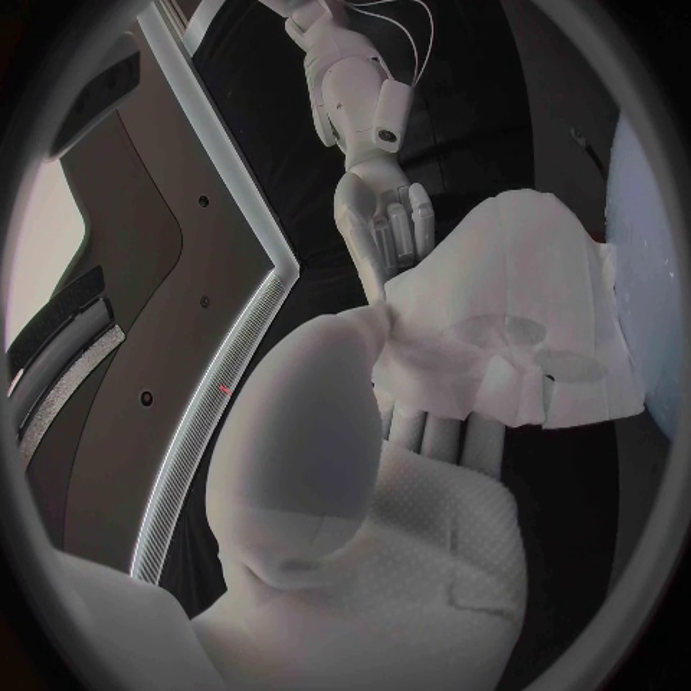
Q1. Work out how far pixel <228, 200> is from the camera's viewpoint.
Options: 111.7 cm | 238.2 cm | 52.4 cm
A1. 111.7 cm

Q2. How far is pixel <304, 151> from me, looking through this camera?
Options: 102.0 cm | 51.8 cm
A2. 102.0 cm

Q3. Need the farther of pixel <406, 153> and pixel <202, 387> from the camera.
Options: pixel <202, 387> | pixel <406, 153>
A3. pixel <202, 387>

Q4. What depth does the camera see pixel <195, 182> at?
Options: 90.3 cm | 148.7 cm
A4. 90.3 cm

